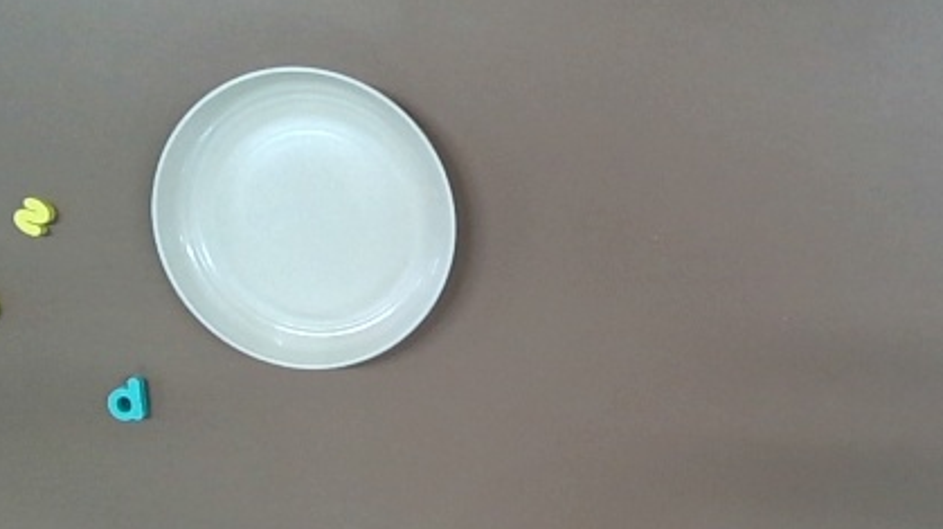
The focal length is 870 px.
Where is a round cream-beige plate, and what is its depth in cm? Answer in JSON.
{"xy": [304, 219], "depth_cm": 59.1}
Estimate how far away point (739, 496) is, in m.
0.646
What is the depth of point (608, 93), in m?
0.577
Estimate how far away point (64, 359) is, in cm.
61.8
